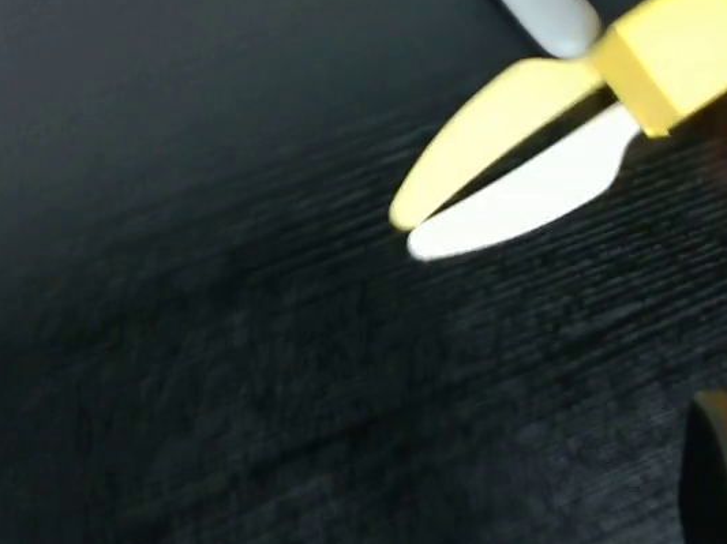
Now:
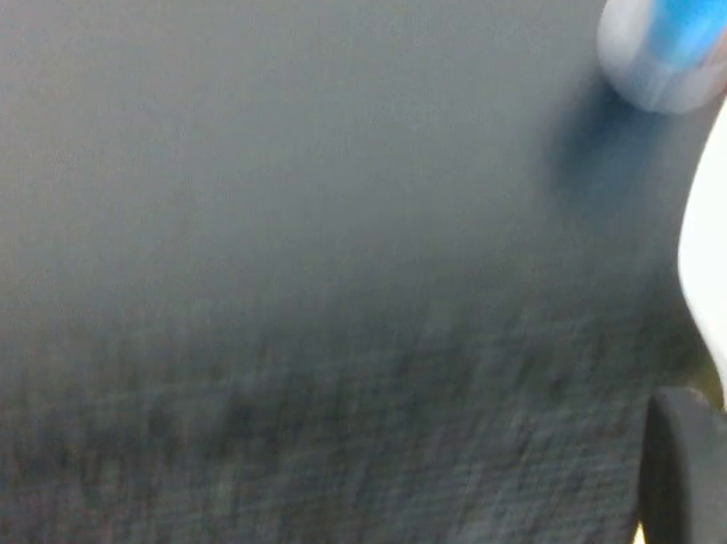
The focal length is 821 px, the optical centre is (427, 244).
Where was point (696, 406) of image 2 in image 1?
on the gripper
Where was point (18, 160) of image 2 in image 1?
out of view
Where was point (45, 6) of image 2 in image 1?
out of view
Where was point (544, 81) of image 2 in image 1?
out of view
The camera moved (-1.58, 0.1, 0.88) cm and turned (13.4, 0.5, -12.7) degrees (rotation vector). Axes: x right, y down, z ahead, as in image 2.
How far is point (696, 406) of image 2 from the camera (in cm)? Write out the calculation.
Same point in image 1: it moves with the camera, so can't triangulate
Estimated depth ≈ 10.4 cm
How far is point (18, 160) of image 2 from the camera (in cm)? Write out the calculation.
Same point in image 1: out of view, so can't triangulate
Estimated depth ≈ 28.7 cm
